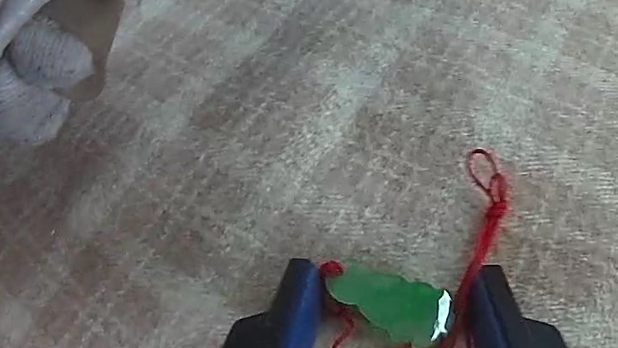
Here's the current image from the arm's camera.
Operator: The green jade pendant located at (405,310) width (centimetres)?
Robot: 1.3 centimetres
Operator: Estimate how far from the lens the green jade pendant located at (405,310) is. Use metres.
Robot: Estimated at 0.110 metres.
